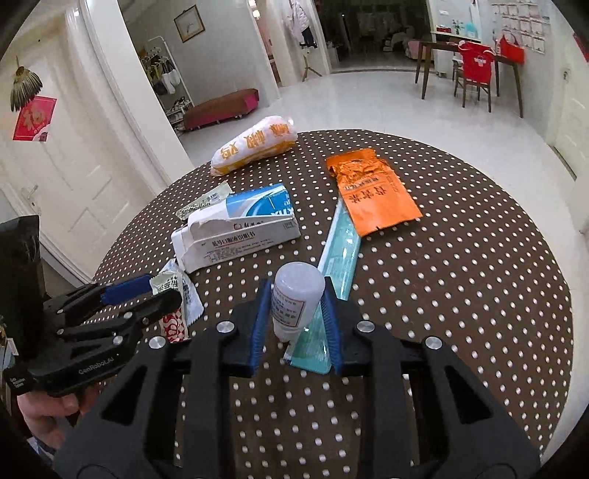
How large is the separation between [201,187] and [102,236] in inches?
68.80

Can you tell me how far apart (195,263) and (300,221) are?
100 mm

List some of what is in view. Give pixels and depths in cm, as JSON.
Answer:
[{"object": "small white plastic bottle", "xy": [296, 299], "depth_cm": 9.6}, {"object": "white-and-yellow plastic bag", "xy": [254, 144], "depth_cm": 26.2}, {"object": "torn white-and-blue medicine box", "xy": [239, 235], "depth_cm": 18.0}, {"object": "orange foil pouch", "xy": [375, 192], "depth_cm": 18.1}, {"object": "teal wrapper", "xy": [340, 251], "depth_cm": 16.3}]

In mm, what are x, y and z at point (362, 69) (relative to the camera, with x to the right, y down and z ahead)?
(1282, -2995, 3405)

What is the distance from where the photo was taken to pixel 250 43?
7.558 feet

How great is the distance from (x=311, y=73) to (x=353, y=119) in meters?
2.602

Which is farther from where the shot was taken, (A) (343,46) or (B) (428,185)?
(A) (343,46)

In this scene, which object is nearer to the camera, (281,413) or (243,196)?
(281,413)

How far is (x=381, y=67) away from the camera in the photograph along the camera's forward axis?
10.746 feet

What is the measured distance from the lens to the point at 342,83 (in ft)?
9.776

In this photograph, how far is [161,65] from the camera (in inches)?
100.03

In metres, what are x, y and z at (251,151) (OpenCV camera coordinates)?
(-0.053, -0.094, 0.265)

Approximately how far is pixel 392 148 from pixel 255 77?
3234 millimetres

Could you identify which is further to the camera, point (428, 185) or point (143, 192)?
point (143, 192)

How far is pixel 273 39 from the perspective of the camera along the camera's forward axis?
2942mm

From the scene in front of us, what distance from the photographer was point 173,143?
1.569 meters

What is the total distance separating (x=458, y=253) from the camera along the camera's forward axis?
0.136 metres

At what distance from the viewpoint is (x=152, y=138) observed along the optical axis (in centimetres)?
138.4
